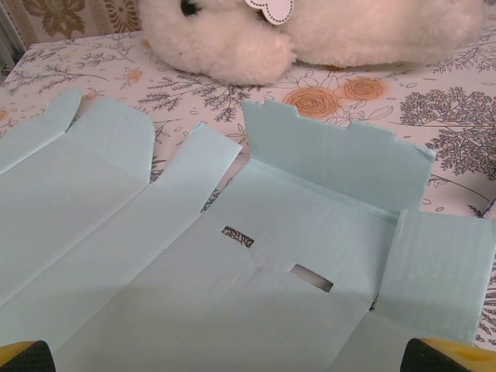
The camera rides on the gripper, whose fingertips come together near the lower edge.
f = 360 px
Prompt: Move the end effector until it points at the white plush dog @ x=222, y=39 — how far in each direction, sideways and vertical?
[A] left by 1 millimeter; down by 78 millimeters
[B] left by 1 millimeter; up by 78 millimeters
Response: B

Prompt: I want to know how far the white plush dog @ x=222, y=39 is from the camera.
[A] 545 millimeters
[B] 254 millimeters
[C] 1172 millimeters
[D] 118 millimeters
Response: B

